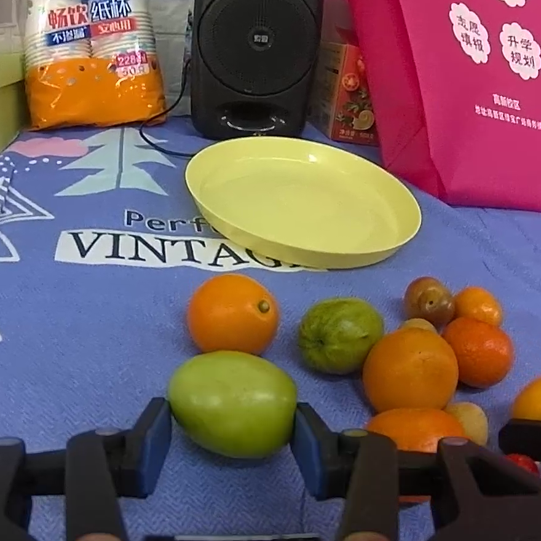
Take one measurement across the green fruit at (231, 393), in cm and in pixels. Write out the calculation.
Real size ~ 3.4 cm
Edges: (223, 455), (238, 352)
Size in the image = sqrt((238 - 223)**2 + (455 - 352)**2) = 104 px
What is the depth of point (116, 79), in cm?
45.6
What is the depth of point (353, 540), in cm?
6.2
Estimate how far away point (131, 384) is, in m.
0.215
